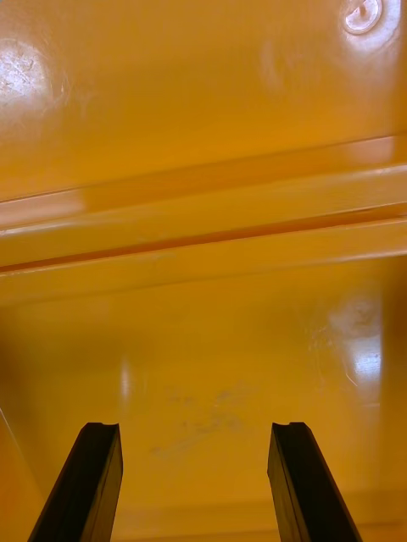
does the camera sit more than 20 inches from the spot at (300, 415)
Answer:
no
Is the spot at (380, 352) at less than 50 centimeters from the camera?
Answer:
yes
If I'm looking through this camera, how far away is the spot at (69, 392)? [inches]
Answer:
Along the camera's viewing axis, the spot at (69, 392) is 9.3 inches out.
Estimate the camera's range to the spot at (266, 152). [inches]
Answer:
The depth of the spot at (266, 152) is 7.0 inches.
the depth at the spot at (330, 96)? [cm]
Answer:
Seen from the camera, the spot at (330, 96) lies at a depth of 16.8 centimeters.
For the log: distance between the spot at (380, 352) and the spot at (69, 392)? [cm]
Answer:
Measured in 3D, the distance from the spot at (380, 352) to the spot at (69, 392) is 21.6 centimeters.
